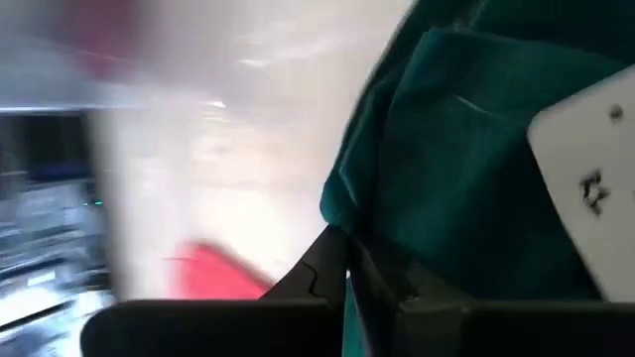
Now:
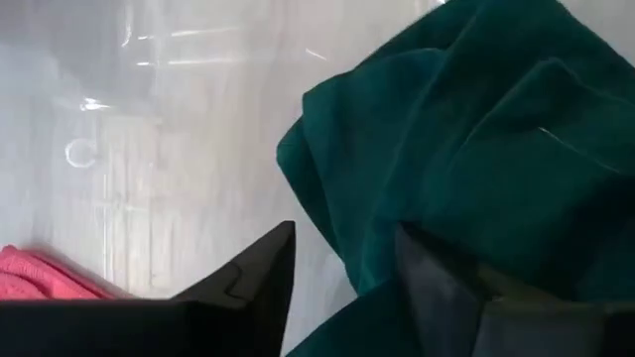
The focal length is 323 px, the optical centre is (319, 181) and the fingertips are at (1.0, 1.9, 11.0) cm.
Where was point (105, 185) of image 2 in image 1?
[233, 174]
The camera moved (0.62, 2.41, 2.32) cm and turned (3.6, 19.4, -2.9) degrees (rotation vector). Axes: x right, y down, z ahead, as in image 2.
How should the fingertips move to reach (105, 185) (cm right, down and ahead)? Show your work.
Same point in image 1: (233, 174)
Lens distortion: small
With the camera's turn undone = (233, 174) rotated by (-3.6, -19.4, 2.9) degrees = (99, 187)
Shift in x = 99 − 105 = -6 px, too small to triangulate
Depth ≈ 19.4 cm
Right of the camera ≈ -13.0 cm
Down from the camera ≈ 0.3 cm
From the fingertips = (right, down, depth) − fingertips = (-13.0, 0.3, 19.4) − (1.0, 1.9, 11.0) = (-14.0, -1.6, 8.4) cm
Would the fingertips close on that exact spot? no
